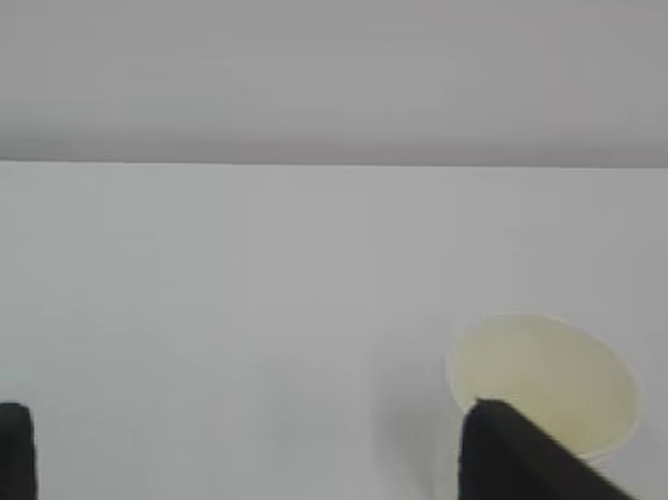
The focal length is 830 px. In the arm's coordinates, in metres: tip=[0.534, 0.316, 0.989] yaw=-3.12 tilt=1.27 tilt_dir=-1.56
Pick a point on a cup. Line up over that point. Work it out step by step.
Cup: pixel (539, 383)
Going straight down, the gripper lands: below the image
Gap right in the image ≈ 0.132 m
Gap up in the image ≈ 0.162 m
Image right, in the arm's axes = (cos(yaw), sin(yaw)) = (cos(-3.12), sin(-3.12)) = (-1.000, -0.022)
Image up, in the arm's axes = (-sin(yaw), cos(yaw)) = (0.022, -1.000)
Move = gap right × image right + gap up × image up = 0.132 × (-1.000, -0.022) + 0.162 × (0.022, -1.000) = (-0.128, -0.165) m
Goal = tip + move = (0.534, 0.316) + (-0.128, -0.165) = (0.406, 0.151) m
Distance to move = √((-0.128)² + (-0.165)²) = 0.209 m
Lined up before moving (within 0.02 m)? 0.209 ≥ 0.02, so no
